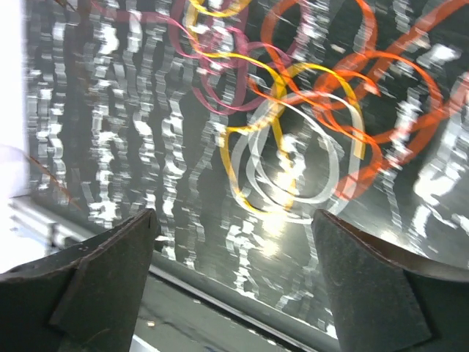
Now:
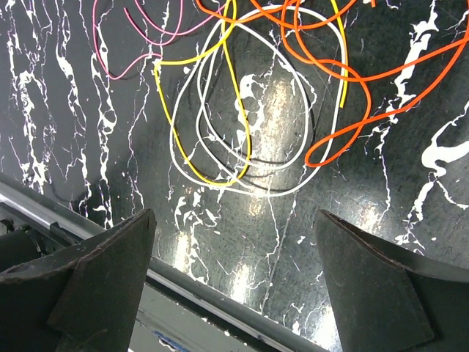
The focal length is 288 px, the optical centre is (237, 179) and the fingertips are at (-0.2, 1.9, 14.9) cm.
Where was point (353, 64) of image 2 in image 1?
[367, 131]
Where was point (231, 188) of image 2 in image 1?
[280, 217]
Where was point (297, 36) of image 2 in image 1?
[328, 112]
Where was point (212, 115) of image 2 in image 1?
[265, 164]
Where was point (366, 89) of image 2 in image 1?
[377, 147]
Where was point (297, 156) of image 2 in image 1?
[329, 192]
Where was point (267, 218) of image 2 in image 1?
[307, 240]
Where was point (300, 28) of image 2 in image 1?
[330, 107]
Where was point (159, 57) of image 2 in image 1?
[225, 124]
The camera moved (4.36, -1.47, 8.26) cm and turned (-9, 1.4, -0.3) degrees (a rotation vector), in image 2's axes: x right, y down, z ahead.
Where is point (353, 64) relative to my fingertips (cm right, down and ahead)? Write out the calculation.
In image 1: (367, 131)
Lens distortion: small
With the camera's turn undone = (367, 131) rotated by (9, -1.4, 0.3) degrees = (364, 84)
Disparity in y = 84 − 64 = 20 px
Pixels from centre = 84 − 179 = -95 px
Depth = (focal length × move down − pixels from centre × move ahead) / disparity = (288 × (-1.47) − (-95) × 8.26) / 20 = (-423.36 − (-784.7)) / 20 = 361.34 / 20 = 18.1 cm
Right of the camera = (x − centre x) × depth / focal length = (353 − 237) × 18.1 / 288 = 7.3 cm
Down from the camera = (y − centre y) × depth / focal length = (64 − 179) × 18.1 / 288 = -7.2 cm
Offset = (right, down, depth) − fingertips = (7.3, -7.2, 18.1) − (-0.2, 1.9, 14.9) = (7.5, -9.1, 3.2) cm
Would the fingertips close on that exact spot? no
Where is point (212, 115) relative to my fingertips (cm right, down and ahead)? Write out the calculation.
In image 1: (265, 164)
Lens distortion: small
With the camera's turn undone = (265, 164) rotated by (9, -1.4, 0.3) degrees = (259, 118)
Disparity in x = 259 − 212 = 47 px
Pixels from centre = 259 − 237 = 22 px
Depth = (focal length × move right − pixels from centre × move ahead) / disparity = (288 × 4.36 − 22 × 8.26) / 47 = (1255.68 − 181.72) / 47 = 1073.96 / 47 = 22.9 cm
Right of the camera = (x − centre x) × depth / focal length = (212 − 237) × 22.9 / 288 = -2.0 cm
Down from the camera = (y − centre y) × depth / focal length = (115 − 179) × 22.9 / 288 = -5.1 cm
Offset = (right, down, depth) − fingertips = (-2.0, -5.1, 22.9) − (-0.2, 1.9, 14.9) = (-1.8, -7.0, 8.0) cm
Would the fingertips close on that exact spot? no
